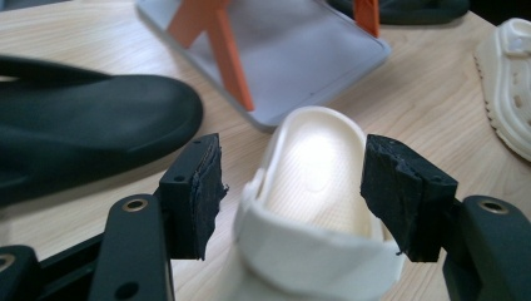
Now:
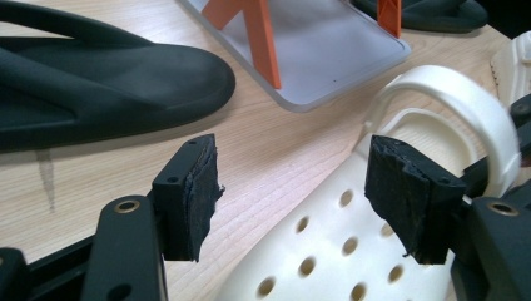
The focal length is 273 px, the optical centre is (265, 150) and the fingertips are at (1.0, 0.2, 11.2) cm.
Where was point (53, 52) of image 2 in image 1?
[1, 98]
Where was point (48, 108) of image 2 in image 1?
out of view
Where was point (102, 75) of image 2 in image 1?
[54, 122]
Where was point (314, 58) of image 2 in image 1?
[291, 69]
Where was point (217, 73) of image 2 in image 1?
[182, 103]
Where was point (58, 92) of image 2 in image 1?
[2, 150]
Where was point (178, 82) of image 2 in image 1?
[140, 118]
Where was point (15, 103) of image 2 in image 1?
out of view
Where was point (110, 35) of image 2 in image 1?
[63, 72]
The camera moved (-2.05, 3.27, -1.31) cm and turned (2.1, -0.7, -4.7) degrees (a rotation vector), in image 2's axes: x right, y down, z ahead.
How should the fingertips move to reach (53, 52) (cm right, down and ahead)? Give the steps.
Same point in image 1: (1, 98)
Lens distortion: small
Without the rotation = (1, 98) rotated by (-2.1, 0.7, 4.7) degrees = (14, 88)
Parallax in x = 14 − 53 = -39 px
Pixels from centre = 14 − 265 = -251 px
Depth = (focal length × move right − pixels from centre × move ahead) / parallax = (273 × (-2.05) − (-251) × (-1.31)) / (-39) = (-559.65 − 328.81) / (-39) = -888.46 / (-39) = 22.8 cm
Right of the camera ≈ -18.0 cm
Down from the camera ≈ -8.3 cm
Offset = (right, down, depth) − fingertips = (-18.0, -8.3, 22.8) − (1.0, 0.2, 11.2) = (-19.0, -8.5, 11.6) cm
Between the fingers? no
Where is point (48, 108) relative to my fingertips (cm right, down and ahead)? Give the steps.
Same point in image 1: out of view, so can't triangulate
Depth by eye ≈ 18.8 cm
Right of the camera ≈ -15.2 cm
Down from the camera ≈ -2.9 cm
Offset = (right, down, depth) − fingertips = (-15.2, -2.9, 18.8) − (1.0, 0.2, 11.2) = (-16.2, -3.1, 7.6) cm
Between the fingers? no
